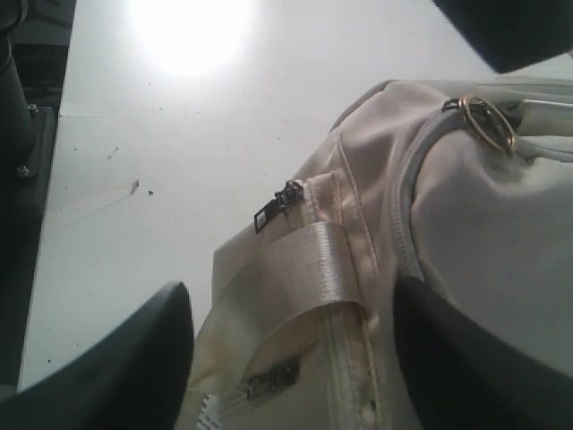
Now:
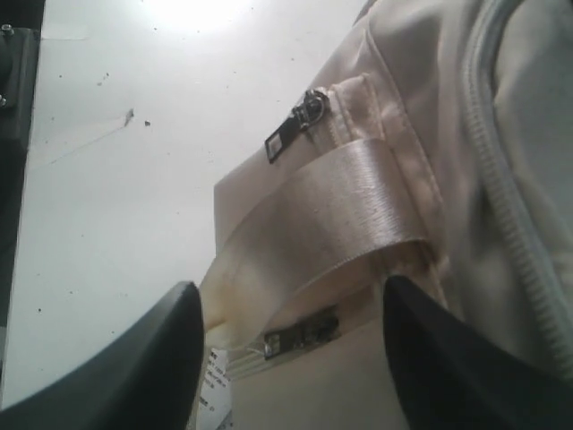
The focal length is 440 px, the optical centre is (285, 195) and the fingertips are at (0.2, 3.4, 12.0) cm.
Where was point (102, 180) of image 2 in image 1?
[109, 243]
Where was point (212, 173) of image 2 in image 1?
[208, 238]
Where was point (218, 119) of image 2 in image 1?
[213, 190]
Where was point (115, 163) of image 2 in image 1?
[122, 227]
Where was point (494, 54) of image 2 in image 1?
[415, 176]
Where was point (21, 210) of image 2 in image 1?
[36, 270]
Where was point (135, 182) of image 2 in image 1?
[139, 245]
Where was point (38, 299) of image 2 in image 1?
[48, 351]
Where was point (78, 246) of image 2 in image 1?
[86, 302]
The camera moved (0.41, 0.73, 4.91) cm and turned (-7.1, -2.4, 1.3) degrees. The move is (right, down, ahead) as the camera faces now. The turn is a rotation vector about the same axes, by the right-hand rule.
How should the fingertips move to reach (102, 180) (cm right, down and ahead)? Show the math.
Match in image 1: (109, 243)
Lens distortion: small
With the camera's turn undone = (109, 243) rotated by (7.1, 2.4, -1.3) degrees = (132, 192)
Shift in x = 132 − 102 = 30 px
Pixels from centre = 132 − 285 = -153 px
Depth = (focal length × move right − pixels from centre × move ahead) ÷ shift = (440 × 0.41 − (-153) × 4.91) ÷ 30 = (180.4 − (-751.23)) ÷ 30 = 931.63 ÷ 30 = 31.1 cm
Right of the camera = (x − centre x) × depth ÷ focal length = (102 − 285) × 31.1 ÷ 440 = -12.9 cm
Down from the camera = (y − centre y) × depth ÷ focal length = (180 − 195) × 31.1 ÷ 440 = -1.1 cm
From the fingertips = (right, down, depth) − fingertips = (-12.9, -1.1, 31.1) − (0.2, 3.4, 12.0) = (-13.1, -4.5, 19.1) cm
Would the fingertips close on that exact spot? no
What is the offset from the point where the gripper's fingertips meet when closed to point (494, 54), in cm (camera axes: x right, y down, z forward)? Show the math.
Match in image 1: (415, 176)
Lens distortion: small
With the camera's turn undone = (415, 176) rotated by (7.1, 2.4, -1.3) degrees = (436, 117)
Shift in y = 117 − 54 = 63 px
Pixels from centre = 117 − 195 = -78 px
Depth = (focal length × move down − pixels from centre × move ahead) ÷ shift = (440 × 0.73 − (-78) × 4.91) ÷ 63 = (321.2 − (-382.98)) ÷ 63 = 704.18 ÷ 63 = 11.2 cm
Right of the camera = (x − centre x) × depth ÷ focal length = (494 − 285) × 11.2 ÷ 440 = 5.3 cm
Down from the camera = (y − centre y) × depth ÷ focal length = (54 − 195) × 11.2 ÷ 440 = -3.6 cm
From the fingertips = (right, down, depth) − fingertips = (5.3, -3.6, 11.2) − (0.2, 3.4, 12.0) = (5.1, -7.0, -0.8) cm
Would the fingertips close on that exact spot? no
